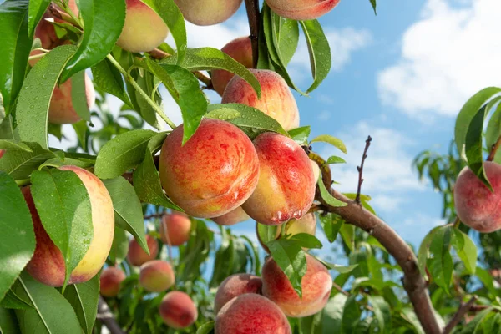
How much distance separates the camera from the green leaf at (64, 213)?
About 46.8cm from the camera.

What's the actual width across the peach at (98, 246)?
Maybe 7.2cm.

